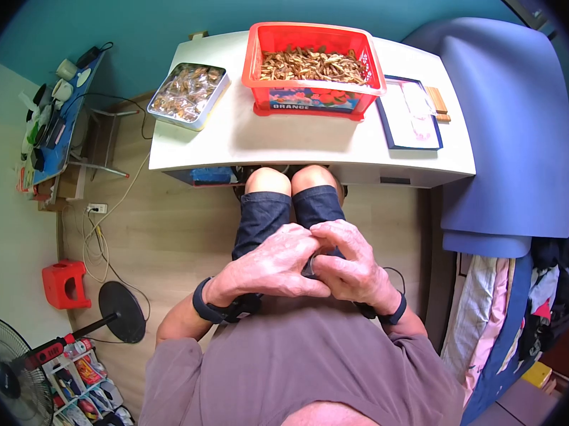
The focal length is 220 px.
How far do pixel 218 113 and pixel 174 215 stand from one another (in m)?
0.60

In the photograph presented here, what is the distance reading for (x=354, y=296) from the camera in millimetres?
281

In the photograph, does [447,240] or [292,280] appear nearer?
[292,280]

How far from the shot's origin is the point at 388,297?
312 mm

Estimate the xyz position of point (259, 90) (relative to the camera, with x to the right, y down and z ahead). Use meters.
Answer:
(-0.053, -0.264, 0.414)

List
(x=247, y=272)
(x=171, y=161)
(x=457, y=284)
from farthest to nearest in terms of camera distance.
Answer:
(x=457, y=284), (x=171, y=161), (x=247, y=272)

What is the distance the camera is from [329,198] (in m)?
0.48

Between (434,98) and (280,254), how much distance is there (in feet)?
2.19

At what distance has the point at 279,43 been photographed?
445 mm

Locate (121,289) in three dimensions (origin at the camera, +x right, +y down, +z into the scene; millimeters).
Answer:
(-877, 411, 883)

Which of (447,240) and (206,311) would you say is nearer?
(206,311)

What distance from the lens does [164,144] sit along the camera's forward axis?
0.51 metres

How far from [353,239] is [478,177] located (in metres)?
0.59

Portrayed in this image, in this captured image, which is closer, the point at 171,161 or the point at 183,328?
the point at 183,328

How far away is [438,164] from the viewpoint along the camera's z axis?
496 millimetres

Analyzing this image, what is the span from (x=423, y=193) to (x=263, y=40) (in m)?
0.91

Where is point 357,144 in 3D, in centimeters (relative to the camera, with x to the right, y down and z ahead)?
(18.2, -17.0, 50.2)

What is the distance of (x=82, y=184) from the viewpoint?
93.0 centimetres

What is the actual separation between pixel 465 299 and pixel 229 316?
73.8 cm

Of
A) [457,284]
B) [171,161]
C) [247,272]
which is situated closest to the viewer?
[247,272]

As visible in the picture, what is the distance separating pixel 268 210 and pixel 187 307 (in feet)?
0.87

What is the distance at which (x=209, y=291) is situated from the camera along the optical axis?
258mm

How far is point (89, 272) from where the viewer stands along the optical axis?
898mm
